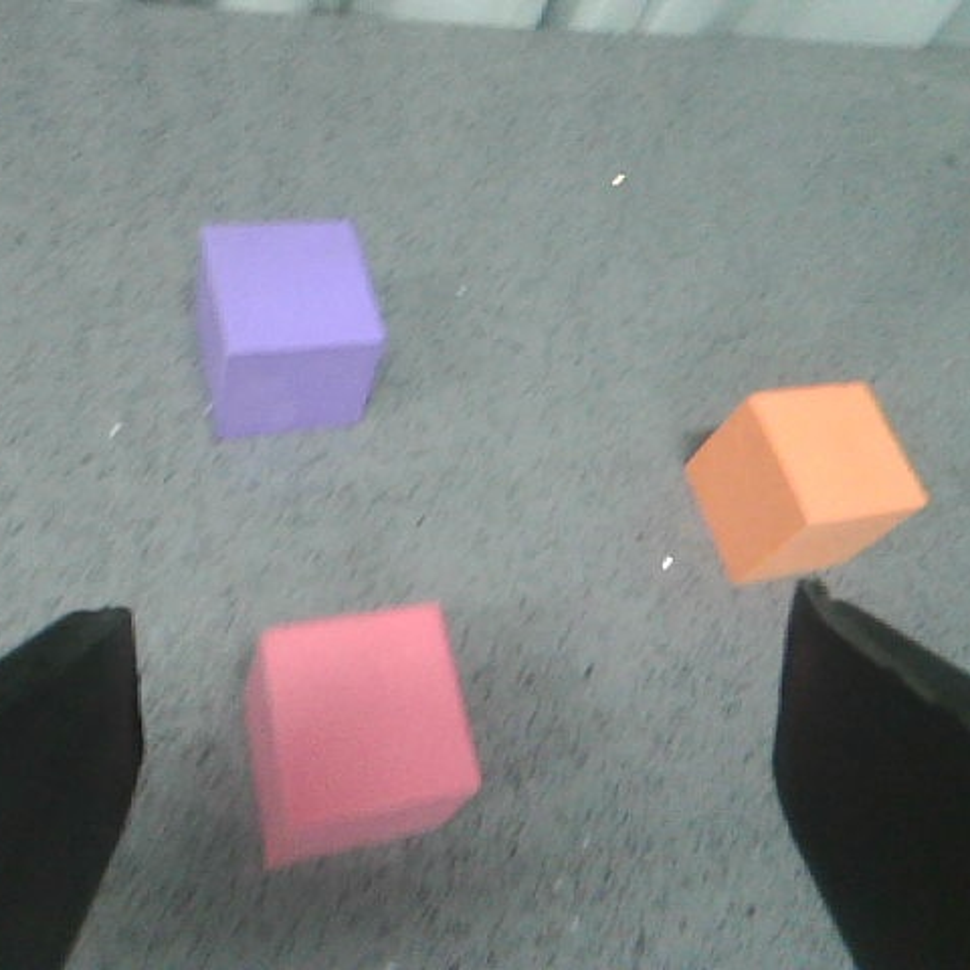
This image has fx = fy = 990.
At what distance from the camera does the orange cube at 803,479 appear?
39.1cm
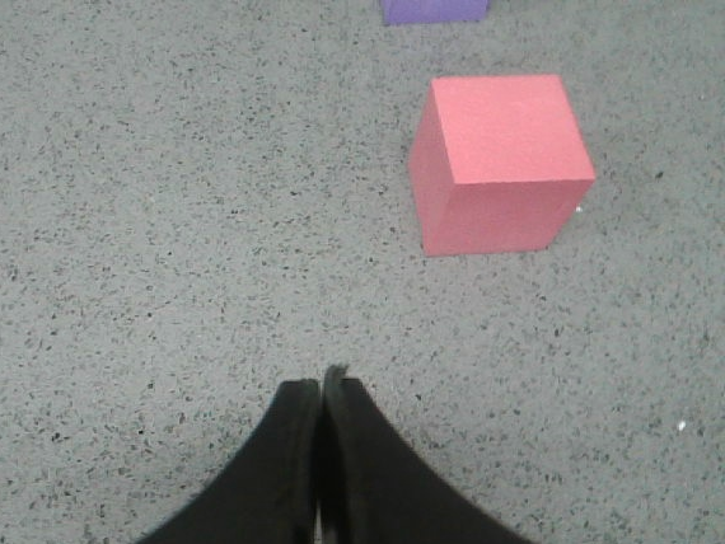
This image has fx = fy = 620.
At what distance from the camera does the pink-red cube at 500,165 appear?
25.7cm
